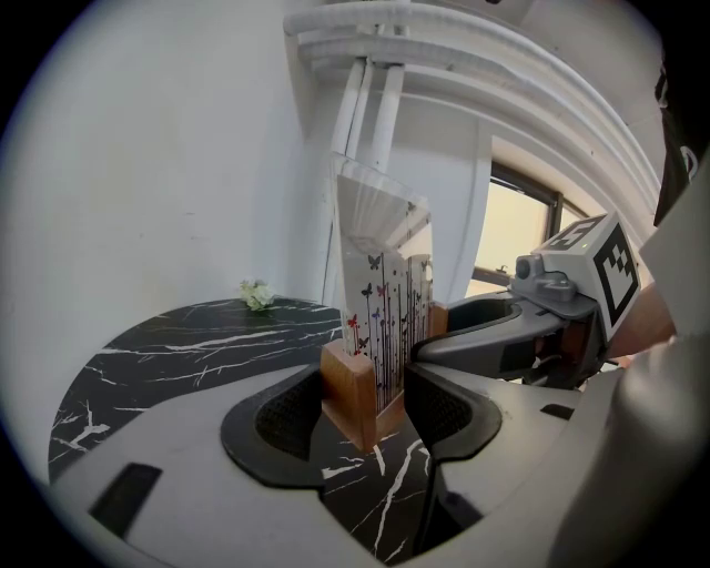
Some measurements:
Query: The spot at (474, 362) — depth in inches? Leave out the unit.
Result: 3.3
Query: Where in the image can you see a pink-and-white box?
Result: no pink-and-white box in view
